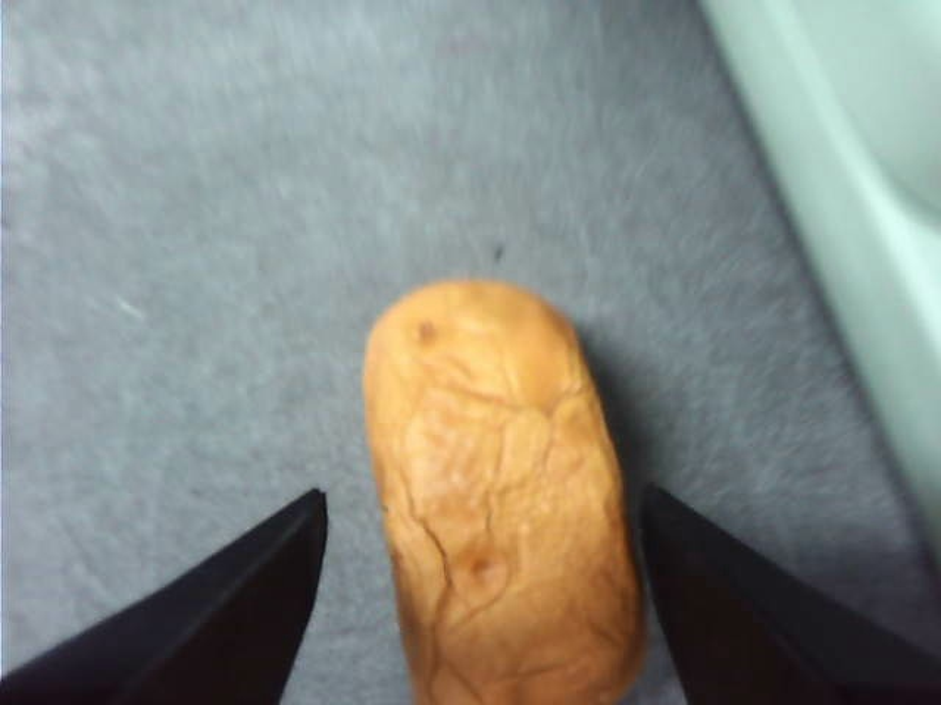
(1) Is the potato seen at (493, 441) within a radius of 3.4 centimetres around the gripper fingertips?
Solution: yes
